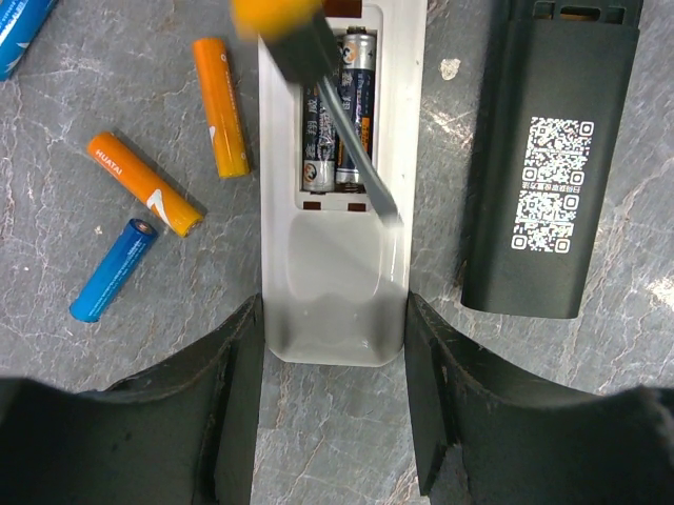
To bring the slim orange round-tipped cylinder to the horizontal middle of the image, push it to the right.
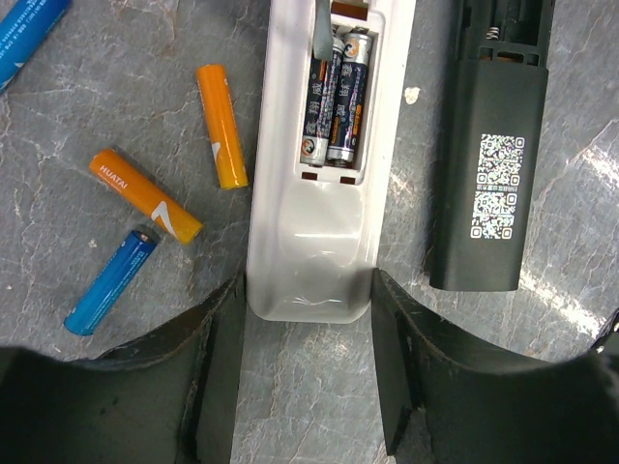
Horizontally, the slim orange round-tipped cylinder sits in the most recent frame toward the left.
